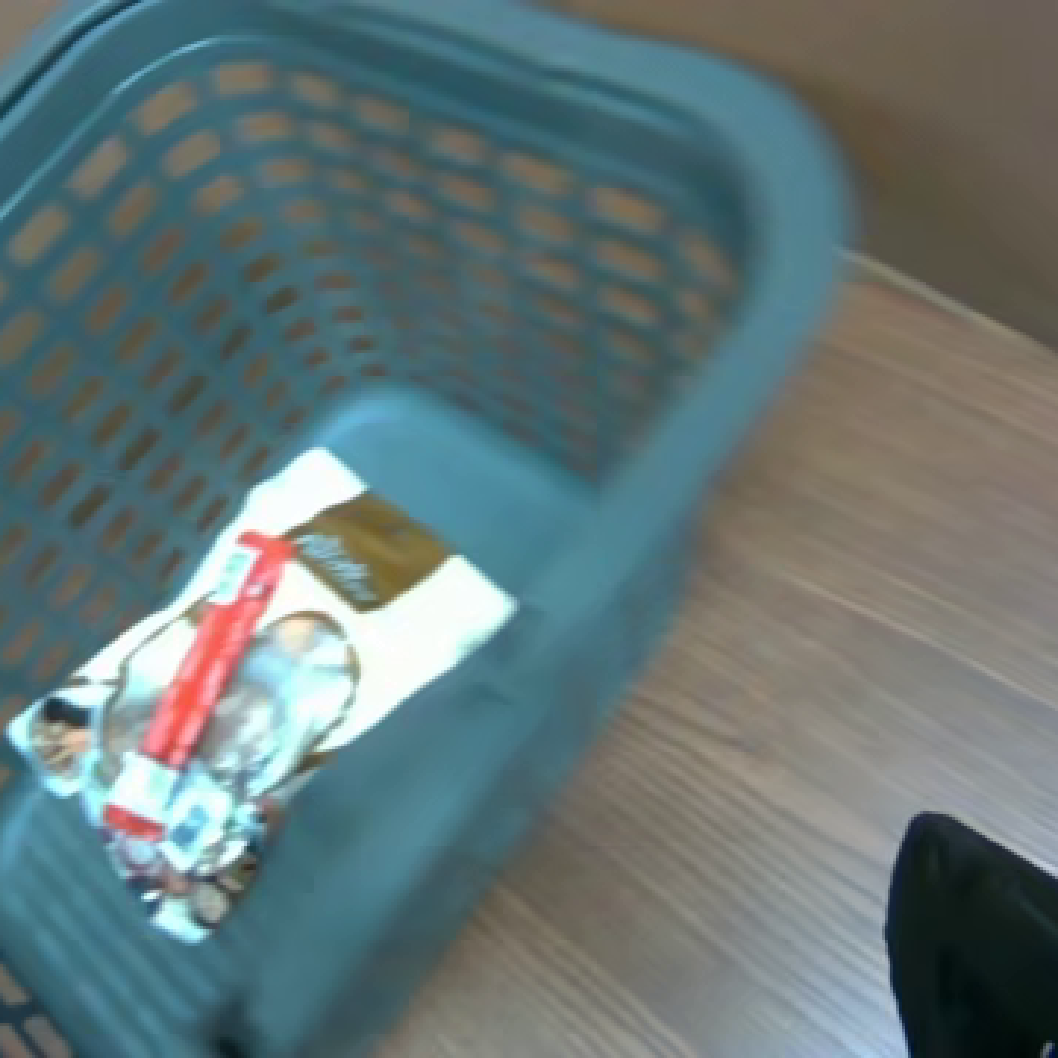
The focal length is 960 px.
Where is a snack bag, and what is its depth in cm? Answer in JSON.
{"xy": [333, 606], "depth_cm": 47.1}
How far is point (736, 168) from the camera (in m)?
0.242
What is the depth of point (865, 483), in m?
0.484
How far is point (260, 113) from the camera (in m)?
0.389
